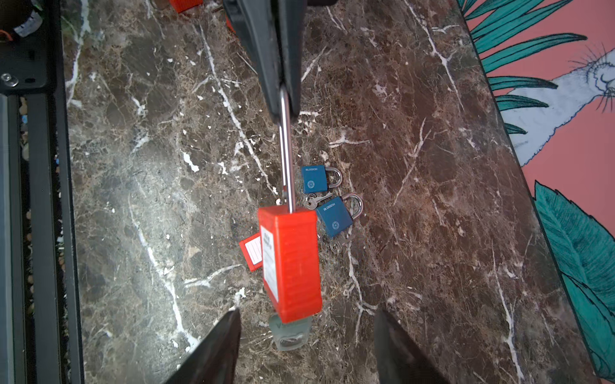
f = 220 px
Q1. Is the gripper pointing at the red padlock at pixel column 289, row 262 tightly enough, meaning within 1 cm? (yes/no)
A1. no

Q2. Forward gap along the gripper's pointing direction between gripper tips and the red padlock at pixel column 289, row 262? No need to be exact. Tell me briefly.
A2. 1 cm along the approach axis.

